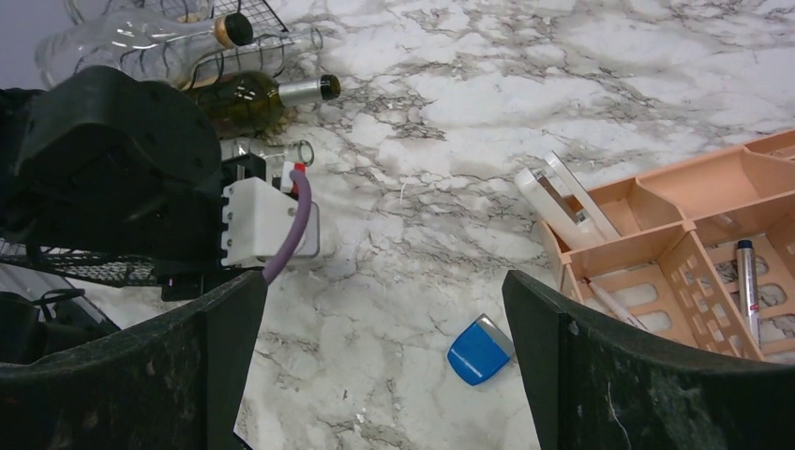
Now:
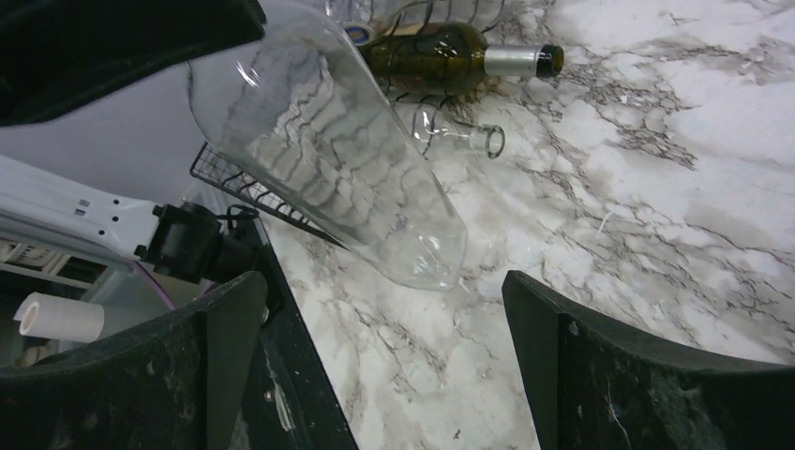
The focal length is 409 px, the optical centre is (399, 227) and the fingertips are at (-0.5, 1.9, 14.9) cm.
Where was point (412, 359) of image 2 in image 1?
[289, 354]
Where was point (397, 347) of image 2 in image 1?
[273, 351]
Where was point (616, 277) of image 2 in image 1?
[421, 226]
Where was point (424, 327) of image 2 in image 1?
[291, 324]
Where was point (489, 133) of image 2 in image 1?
[299, 147]
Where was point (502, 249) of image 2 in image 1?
[336, 237]
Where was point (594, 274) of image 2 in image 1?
[407, 229]
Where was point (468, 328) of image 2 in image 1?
[328, 308]
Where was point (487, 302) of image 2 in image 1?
[337, 281]
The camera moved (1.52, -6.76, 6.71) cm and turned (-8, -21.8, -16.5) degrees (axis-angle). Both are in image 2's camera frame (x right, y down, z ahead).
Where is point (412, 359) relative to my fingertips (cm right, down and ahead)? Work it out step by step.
Same point in image 1: (289, 354)
Lens distortion: small
With the camera's turn undone = (289, 354) rotated by (8, 21.8, 16.5) degrees = (425, 278)
Disparity in y = 278 - 359 = -81 px
Pixels from centre = 278 - 227 = 51 px
Depth = (focal length * move down - pixels from centre * move ahead) / disparity = (409 * (-6.76) - 51 * 6.71) / (-81) = (-2764.84 - 342.21) / (-81) = -3107.05 / (-81) = 38.4 cm
Right of the camera = (x - centre x) * depth / focal length = (412 - 399) * 38.4 / 409 = 1.2 cm
Down from the camera = (y - centre y) * depth / focal length = (359 - 227) * 38.4 / 409 = 12.4 cm
Offset = (right, down, depth) - fingertips = (1.2, 12.4, 38.4) - (-0.5, 1.9, 14.9) = (1.7, 10.5, 23.5) cm
Between the fingers? no
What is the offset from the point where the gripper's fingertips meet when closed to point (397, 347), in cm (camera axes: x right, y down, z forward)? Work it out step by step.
Same point in image 1: (273, 351)
Lens distortion: small
With the camera's turn undone = (273, 351) rotated by (8, 21.8, 16.5) degrees = (412, 270)
Disparity in y = 270 - 347 = -77 px
Pixels from centre = 270 - 227 = 43 px
Depth = (focal length * move down - pixels from centre * move ahead) / disparity = (409 * (-6.76) - 43 * 6.71) / (-77) = (-2764.84 - 288.53) / (-77) = -3053.37 / (-77) = 39.7 cm
Right of the camera = (x - centre x) * depth / focal length = (397 - 399) * 39.7 / 409 = -0.2 cm
Down from the camera = (y - centre y) * depth / focal length = (347 - 227) * 39.7 / 409 = 11.6 cm
Offset = (right, down, depth) - fingertips = (-0.2, 11.6, 39.7) - (-0.5, 1.9, 14.9) = (0.3, 9.7, 24.8) cm
Between the fingers? no
